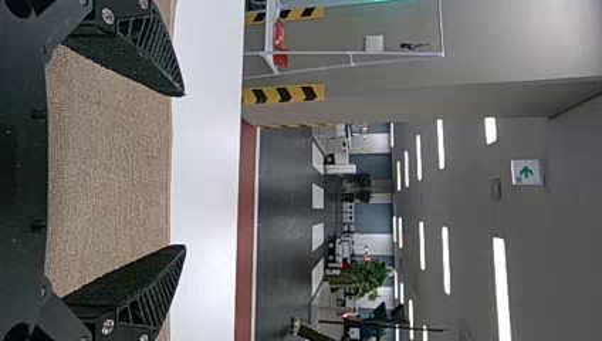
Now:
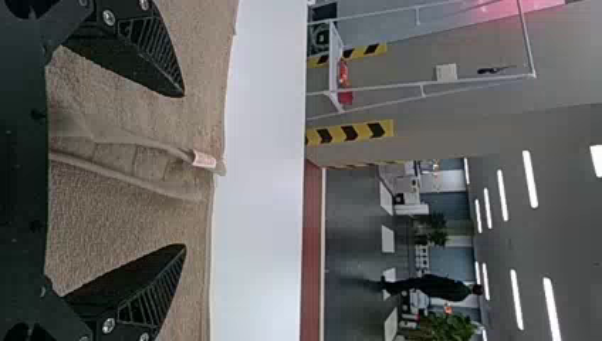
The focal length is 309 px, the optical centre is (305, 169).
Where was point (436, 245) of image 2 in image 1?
[361, 201]
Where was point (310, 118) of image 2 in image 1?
[246, 78]
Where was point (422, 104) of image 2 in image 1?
[352, 71]
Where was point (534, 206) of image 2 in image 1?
[442, 168]
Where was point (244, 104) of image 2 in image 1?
[192, 77]
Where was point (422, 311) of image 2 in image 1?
[345, 260]
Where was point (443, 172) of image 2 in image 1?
[371, 135]
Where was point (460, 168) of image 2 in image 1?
[386, 132]
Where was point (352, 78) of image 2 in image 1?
[288, 41]
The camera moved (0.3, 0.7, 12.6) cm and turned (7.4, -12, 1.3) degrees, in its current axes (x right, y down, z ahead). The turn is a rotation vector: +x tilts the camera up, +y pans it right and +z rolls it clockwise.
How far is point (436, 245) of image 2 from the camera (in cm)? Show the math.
Match in image 1: (361, 201)
Lens distortion: small
Corrected for the turn = (361, 201) rotated by (-7.4, 12, -1.3) degrees = (435, 244)
Disparity in x = 435 - 436 = -1 px, too small to triangulate
Estimated depth: about 1206.2 cm
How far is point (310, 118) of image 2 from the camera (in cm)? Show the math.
Match in image 1: (246, 78)
Lens distortion: small
Corrected for the turn = (246, 78) rotated by (-7.4, 12, -1.3) degrees = (311, 122)
Disparity in y = 122 - 118 = 4 px, too small to triangulate
Estimated depth: about 230.5 cm
